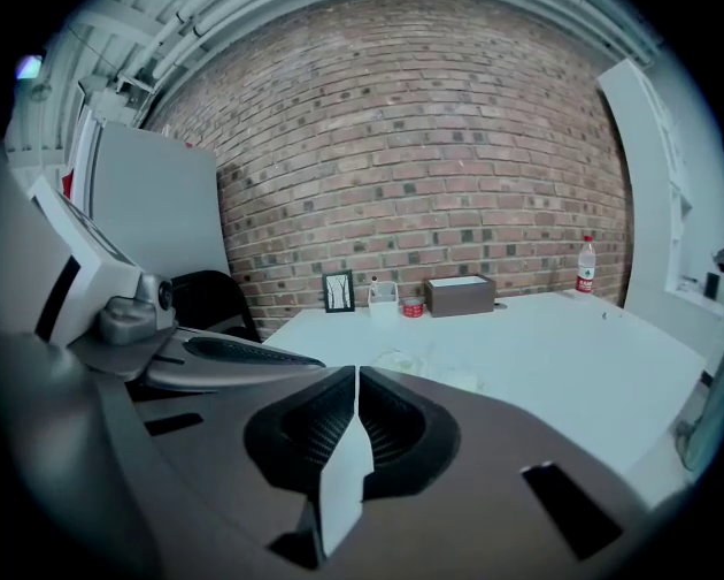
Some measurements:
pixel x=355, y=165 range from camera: 19.9 inches
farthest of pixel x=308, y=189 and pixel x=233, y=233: Pixel x=233, y=233
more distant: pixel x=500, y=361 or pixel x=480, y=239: Pixel x=480, y=239
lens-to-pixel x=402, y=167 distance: 19.0 inches
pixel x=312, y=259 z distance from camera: 24.8 inches
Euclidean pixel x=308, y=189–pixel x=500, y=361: 29.0 inches
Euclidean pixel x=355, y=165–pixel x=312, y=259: 14.5 inches
